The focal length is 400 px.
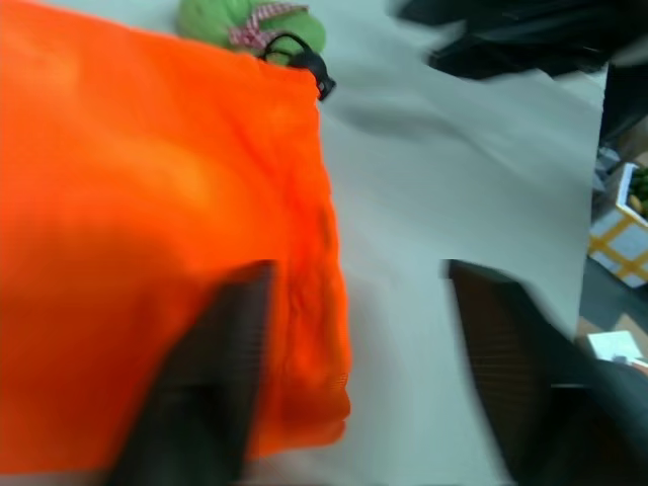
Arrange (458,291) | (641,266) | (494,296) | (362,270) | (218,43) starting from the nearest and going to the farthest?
1. (494,296)
2. (458,291)
3. (362,270)
4. (218,43)
5. (641,266)

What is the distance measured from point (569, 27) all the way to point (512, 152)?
0.310 feet

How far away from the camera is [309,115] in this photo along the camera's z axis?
0.14 metres

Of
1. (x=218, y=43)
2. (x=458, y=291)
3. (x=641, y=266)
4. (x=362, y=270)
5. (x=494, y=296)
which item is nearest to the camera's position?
(x=494, y=296)

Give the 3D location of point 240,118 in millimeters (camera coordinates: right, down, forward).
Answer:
(-28, -42, 134)

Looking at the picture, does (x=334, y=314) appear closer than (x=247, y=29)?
Yes

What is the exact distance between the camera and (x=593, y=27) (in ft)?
0.53

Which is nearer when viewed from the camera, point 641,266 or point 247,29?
point 247,29

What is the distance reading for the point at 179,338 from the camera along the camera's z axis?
2.86 inches

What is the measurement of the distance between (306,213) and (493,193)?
13.6cm

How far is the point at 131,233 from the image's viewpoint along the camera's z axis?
97mm

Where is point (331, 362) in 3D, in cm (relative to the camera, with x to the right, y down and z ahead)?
(0.2, 3.0, 10.1)

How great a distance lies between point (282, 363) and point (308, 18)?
208 mm

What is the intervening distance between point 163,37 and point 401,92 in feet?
0.48

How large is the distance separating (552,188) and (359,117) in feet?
0.42

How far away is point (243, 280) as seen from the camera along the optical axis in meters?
0.09

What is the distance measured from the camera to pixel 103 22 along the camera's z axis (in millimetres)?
134

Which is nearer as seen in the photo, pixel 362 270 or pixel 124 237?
pixel 124 237

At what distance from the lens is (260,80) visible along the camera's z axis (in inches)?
5.75

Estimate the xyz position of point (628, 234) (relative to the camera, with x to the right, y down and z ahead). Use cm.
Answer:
(85.5, -2.8, 110.9)

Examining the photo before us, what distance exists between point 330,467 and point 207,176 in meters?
0.09

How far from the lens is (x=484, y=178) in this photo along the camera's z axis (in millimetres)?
221

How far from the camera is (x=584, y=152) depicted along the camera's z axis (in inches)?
11.26
